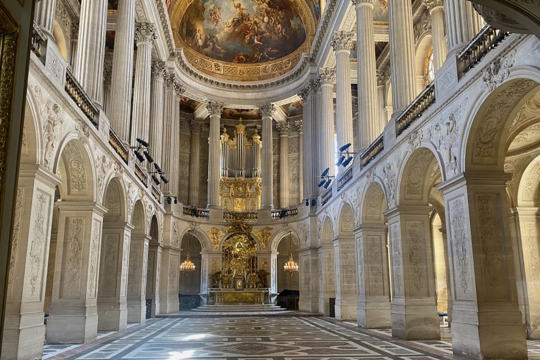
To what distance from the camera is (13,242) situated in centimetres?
959

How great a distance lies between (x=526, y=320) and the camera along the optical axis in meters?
14.6

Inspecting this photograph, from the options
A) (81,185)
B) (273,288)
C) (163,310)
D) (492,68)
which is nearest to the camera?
(492,68)

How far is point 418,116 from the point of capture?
13883mm

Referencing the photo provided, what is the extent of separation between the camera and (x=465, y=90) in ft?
35.5

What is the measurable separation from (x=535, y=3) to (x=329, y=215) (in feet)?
64.4

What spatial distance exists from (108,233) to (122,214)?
870 mm

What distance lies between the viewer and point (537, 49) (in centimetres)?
830

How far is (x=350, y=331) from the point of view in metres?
16.6

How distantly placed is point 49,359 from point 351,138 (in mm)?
17063

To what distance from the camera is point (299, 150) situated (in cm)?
3734

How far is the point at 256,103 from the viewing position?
3441 cm

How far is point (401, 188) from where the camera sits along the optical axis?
14.7m

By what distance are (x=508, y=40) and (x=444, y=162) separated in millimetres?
3492

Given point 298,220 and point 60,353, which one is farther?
point 298,220

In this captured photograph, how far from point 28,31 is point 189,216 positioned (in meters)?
27.8

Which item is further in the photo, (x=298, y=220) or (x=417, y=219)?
(x=298, y=220)

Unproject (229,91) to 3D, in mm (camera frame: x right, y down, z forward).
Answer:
(-2792, -6149, 34219)

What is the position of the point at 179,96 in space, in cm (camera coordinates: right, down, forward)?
(-577, -533, 3148)

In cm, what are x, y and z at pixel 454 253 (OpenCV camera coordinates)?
(421, 168, 1127)

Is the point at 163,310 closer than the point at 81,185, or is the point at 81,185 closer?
the point at 81,185

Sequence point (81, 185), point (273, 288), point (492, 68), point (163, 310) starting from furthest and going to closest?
1. point (273, 288)
2. point (163, 310)
3. point (81, 185)
4. point (492, 68)

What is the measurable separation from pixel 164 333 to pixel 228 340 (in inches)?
121
